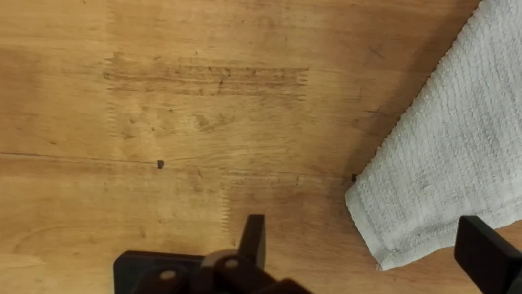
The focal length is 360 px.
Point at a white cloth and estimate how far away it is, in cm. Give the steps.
Location: (491, 153)
Opposite edges: (454, 42), (517, 219)
Apparent size = sqrt((517 - 454)**2 + (219 - 42)**2) = 188 px
Actual size ~ 13.1 cm
Distance = focal length * actual size / apparent size = 360 * 13.1 / 188 = 25.1 cm
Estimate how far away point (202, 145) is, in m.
0.25
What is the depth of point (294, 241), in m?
0.27
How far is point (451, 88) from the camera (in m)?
0.23
